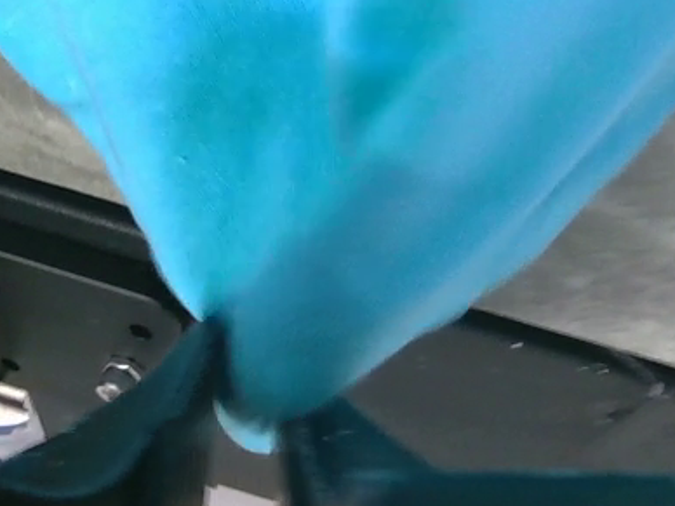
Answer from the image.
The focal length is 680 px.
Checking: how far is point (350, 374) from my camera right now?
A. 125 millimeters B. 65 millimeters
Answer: A
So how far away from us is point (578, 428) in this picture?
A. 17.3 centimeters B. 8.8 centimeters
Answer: A
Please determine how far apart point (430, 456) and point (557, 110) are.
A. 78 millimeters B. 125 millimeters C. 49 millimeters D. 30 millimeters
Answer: B
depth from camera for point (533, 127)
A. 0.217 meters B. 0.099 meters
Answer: B
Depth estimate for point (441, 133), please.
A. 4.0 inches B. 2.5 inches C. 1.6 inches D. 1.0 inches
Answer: A
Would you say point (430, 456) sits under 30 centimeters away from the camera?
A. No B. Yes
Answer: B
